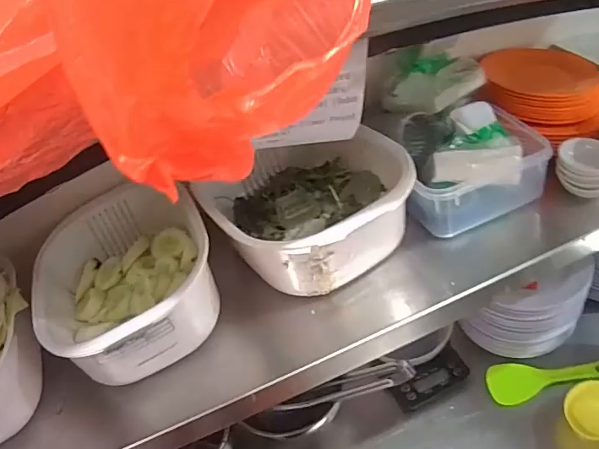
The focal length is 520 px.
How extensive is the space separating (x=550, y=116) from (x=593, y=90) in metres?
0.079

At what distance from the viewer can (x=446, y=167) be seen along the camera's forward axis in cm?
54.3

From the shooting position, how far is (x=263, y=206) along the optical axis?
0.605 metres

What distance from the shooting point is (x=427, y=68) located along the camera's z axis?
0.578 m

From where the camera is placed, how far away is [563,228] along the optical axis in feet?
1.892

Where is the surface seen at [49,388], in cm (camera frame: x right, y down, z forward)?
(-28.2, 16.9, 51.1)

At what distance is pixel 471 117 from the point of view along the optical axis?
0.544m

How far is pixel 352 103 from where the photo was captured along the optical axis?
341 millimetres

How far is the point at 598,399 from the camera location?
0.660 metres

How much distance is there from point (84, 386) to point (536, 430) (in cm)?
64.3

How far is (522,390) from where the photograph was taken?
744mm

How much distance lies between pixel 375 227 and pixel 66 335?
0.331m

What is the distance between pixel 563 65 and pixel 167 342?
1.910 ft

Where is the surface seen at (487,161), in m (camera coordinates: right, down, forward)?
(0.195, -0.072, 0.526)

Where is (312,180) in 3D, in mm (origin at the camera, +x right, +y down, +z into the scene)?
(15, -52, 605)

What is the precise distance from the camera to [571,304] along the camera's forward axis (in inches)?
29.21
